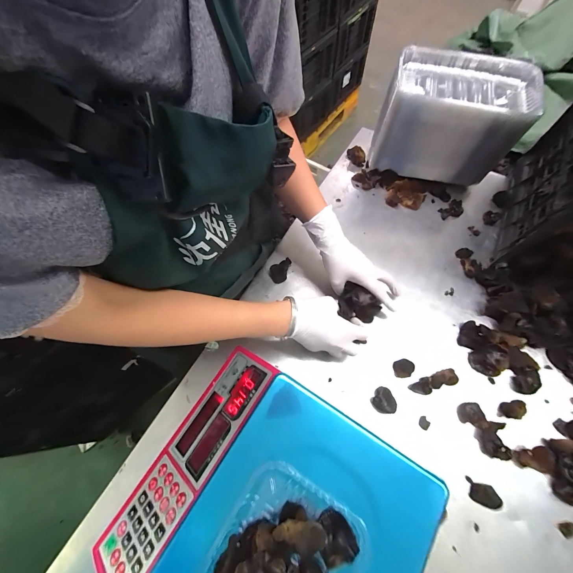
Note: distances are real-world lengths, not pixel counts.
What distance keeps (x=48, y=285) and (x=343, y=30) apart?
6.072ft

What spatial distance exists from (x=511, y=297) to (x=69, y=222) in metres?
0.586

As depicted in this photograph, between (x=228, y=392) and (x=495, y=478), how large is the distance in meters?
0.392

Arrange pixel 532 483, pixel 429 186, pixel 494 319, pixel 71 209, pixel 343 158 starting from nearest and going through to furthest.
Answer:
pixel 71 209
pixel 532 483
pixel 494 319
pixel 429 186
pixel 343 158

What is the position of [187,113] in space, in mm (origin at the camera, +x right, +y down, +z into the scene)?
(-72, -127, 197)

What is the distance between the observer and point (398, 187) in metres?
0.600

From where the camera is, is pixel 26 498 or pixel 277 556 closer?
pixel 277 556

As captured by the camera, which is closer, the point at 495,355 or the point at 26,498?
the point at 495,355

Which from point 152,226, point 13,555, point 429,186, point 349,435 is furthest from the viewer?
point 13,555

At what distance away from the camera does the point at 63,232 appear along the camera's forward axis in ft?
0.586

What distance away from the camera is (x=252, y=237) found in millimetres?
447

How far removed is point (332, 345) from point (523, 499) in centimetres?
33.2

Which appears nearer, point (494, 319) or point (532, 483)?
point (532, 483)

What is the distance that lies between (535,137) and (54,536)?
1933 mm

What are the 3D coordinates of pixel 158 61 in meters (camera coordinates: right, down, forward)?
(-0.084, -0.148, 0.177)

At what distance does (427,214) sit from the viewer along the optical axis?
1.885 ft

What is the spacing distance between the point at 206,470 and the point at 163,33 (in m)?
0.415

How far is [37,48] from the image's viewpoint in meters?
0.135

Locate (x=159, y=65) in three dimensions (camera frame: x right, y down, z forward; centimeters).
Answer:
(-8.4, -14.7, 17.8)

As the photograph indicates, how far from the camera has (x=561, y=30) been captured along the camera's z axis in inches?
32.51

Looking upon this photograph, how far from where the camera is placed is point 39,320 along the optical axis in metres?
0.214

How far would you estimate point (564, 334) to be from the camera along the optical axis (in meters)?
0.426

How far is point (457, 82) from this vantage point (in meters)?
0.489
